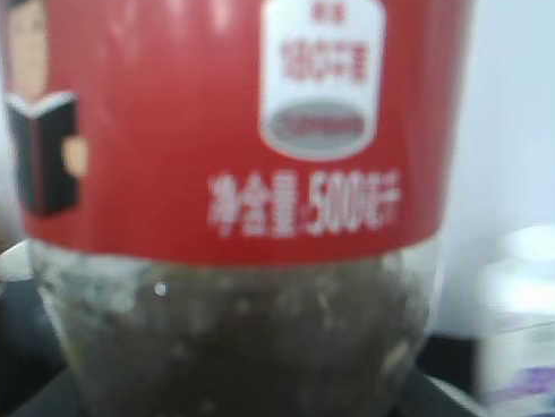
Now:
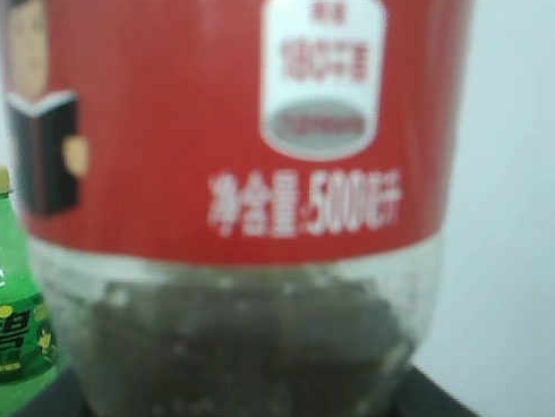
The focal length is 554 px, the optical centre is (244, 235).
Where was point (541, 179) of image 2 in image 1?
out of view
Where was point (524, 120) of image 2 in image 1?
out of view
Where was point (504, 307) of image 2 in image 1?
out of view
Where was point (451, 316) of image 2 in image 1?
out of view
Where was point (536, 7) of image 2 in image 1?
out of view
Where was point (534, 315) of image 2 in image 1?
out of view
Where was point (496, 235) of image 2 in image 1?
out of view
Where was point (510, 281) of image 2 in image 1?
out of view
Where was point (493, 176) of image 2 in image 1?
out of view
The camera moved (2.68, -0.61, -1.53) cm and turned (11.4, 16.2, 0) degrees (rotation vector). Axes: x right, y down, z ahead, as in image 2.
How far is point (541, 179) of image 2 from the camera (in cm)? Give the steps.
Same point in image 1: out of view, so can't triangulate
Estimated depth ≈ 42.3 cm
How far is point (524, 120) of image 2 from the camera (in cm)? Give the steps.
Same point in image 1: out of view, so can't triangulate
Estimated depth ≈ 41.1 cm
